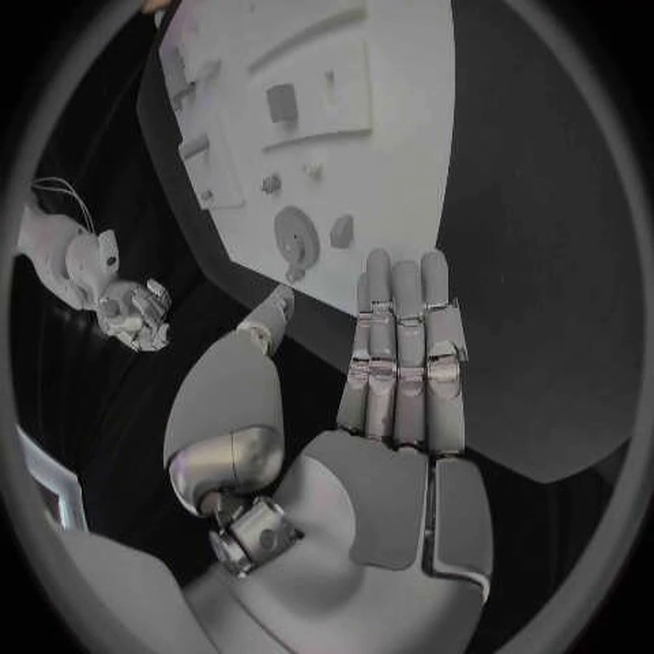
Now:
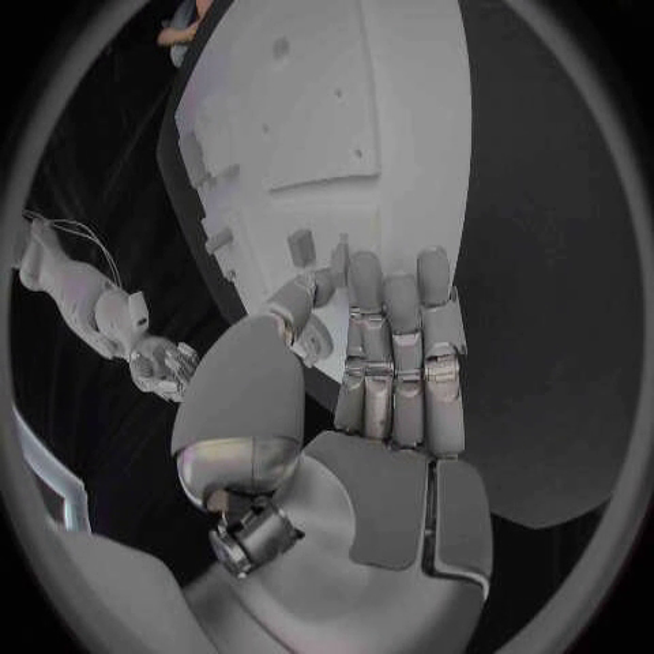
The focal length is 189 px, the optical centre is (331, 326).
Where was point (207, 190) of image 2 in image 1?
[186, 107]
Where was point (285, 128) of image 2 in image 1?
out of view
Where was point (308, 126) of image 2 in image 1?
out of view
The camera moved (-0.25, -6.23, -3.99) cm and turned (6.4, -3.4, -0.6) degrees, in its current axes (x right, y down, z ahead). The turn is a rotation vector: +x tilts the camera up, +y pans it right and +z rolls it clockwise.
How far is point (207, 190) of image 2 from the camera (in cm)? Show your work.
In image 1: (186, 107)
Lens distortion: too large to triangulate
Depth ≈ 22.2 cm
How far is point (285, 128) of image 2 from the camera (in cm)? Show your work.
In image 1: out of view, so can't triangulate
Depth ≈ 10.5 cm
